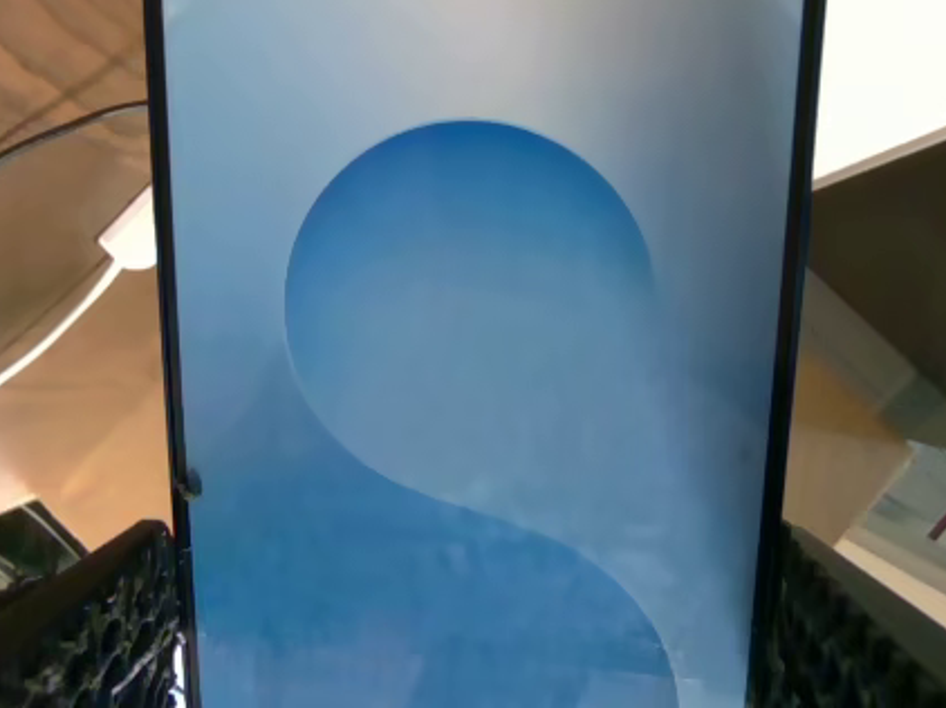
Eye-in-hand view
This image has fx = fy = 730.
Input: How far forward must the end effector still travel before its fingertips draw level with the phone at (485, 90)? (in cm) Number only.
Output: 1.3
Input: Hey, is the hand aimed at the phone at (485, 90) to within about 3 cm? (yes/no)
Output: No.
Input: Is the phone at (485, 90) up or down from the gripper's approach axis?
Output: up
